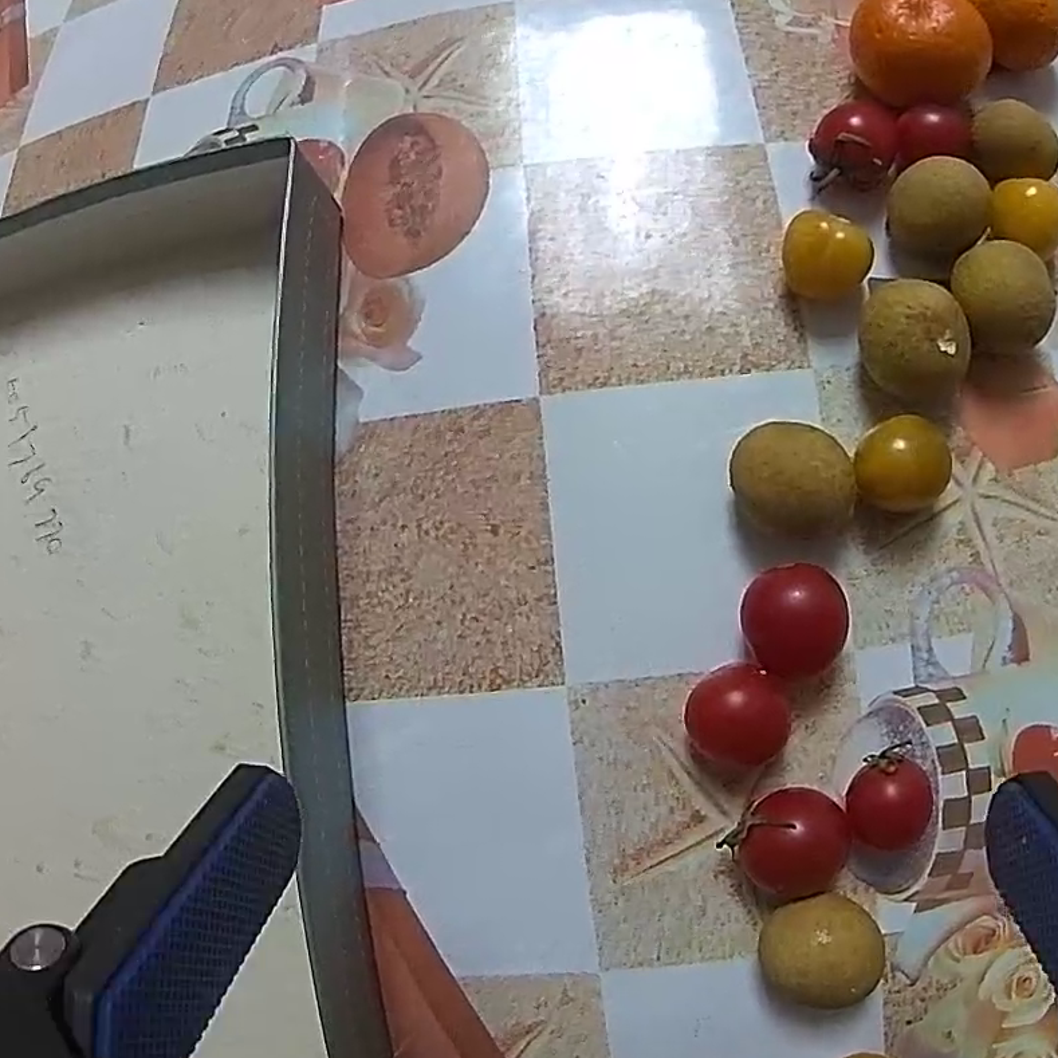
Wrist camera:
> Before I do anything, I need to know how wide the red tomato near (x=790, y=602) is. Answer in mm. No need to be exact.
22 millimetres
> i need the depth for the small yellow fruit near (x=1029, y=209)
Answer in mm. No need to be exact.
176 millimetres
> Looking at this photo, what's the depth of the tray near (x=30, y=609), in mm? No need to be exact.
180 millimetres
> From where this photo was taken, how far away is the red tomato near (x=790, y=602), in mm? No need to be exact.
163 millimetres
